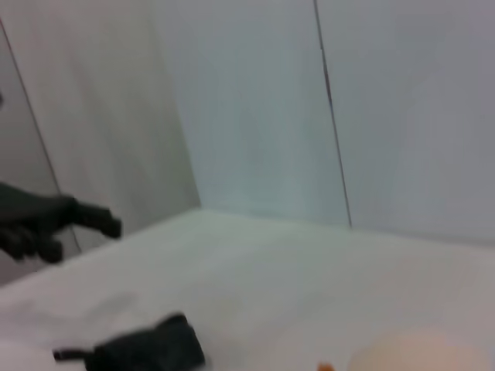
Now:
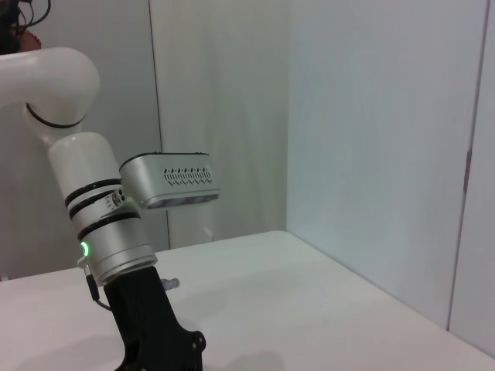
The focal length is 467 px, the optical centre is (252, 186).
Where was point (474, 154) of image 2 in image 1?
[327, 62]
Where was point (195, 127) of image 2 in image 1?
[87, 149]
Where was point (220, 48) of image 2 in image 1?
[92, 63]
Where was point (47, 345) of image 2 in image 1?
out of view
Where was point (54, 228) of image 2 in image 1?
out of view
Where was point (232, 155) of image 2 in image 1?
[132, 162]
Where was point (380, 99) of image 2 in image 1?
[246, 46]
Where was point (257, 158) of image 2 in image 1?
[157, 156]
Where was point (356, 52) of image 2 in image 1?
[215, 13]
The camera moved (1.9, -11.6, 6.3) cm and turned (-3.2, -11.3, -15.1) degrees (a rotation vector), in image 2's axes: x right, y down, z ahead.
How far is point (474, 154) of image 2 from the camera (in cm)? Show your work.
Match in image 1: (327, 62)
Lens distortion: small
Corrected for the turn = (327, 62) rotated by (3.2, 11.3, 15.1) degrees = (463, 64)
Shift in y = 64 − 154 = -90 px
Pixels from centre = 64 − 186 = -122 px
Depth = (focal length × move down − pixels from centre × move ahead) / shift = (467 × (-11.6) − (-122) × 6.3) / (-90) = (-5417.2 − (-768.6)) / (-90) = -4648.6 / (-90) = 51.7 cm
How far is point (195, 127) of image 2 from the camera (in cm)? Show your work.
Match in image 1: (87, 149)
Lens distortion: small
Corrected for the turn = (87, 149) rotated by (3.2, 11.3, 15.1) degrees = (201, 97)
Shift in y = 97 − 127 = -30 px
Pixels from centre = 97 − 186 = -89 px
Depth = (focal length × move down − pixels from centre × move ahead) / shift = (467 × (-11.6) − (-89) × 6.3) / (-30) = (-5417.2 − (-560.7)) / (-30) = -4856.5 / (-30) = 161.9 cm
